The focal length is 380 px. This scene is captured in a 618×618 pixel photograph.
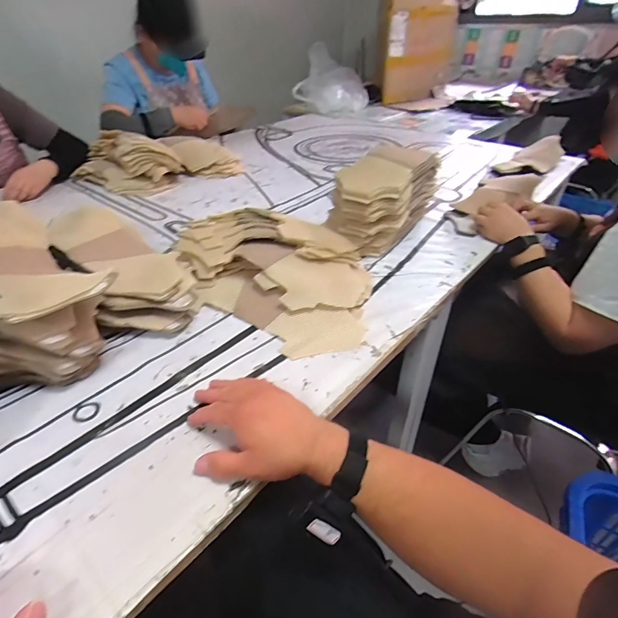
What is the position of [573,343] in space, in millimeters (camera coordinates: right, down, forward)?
(504, 65, 728)

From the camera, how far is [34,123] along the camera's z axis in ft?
3.890

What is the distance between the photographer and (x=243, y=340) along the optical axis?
58.3cm

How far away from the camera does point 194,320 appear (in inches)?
24.12

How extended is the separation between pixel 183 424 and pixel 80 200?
0.877m

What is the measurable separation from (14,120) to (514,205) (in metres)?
1.431

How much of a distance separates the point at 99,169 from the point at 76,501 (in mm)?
1053

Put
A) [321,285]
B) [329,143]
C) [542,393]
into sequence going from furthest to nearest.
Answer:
[329,143] > [542,393] > [321,285]

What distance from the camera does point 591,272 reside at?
699 millimetres

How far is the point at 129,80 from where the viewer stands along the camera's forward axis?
1.465 meters

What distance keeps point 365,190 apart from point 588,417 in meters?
0.720

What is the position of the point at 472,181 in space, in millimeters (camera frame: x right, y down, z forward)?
(489, -380, 1142)

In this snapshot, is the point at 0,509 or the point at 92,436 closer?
the point at 0,509

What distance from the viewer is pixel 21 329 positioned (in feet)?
1.480

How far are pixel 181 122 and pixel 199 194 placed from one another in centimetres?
58.8

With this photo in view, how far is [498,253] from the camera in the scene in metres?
0.838

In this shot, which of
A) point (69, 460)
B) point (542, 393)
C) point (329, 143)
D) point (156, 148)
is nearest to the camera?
point (69, 460)

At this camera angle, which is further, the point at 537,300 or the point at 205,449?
the point at 537,300

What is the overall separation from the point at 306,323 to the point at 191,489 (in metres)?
0.279

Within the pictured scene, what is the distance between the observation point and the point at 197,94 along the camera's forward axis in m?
1.665

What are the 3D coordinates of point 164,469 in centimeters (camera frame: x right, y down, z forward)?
(-15.5, 17.2, 41.2)

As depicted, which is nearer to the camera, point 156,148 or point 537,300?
point 537,300

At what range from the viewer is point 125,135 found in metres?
1.108
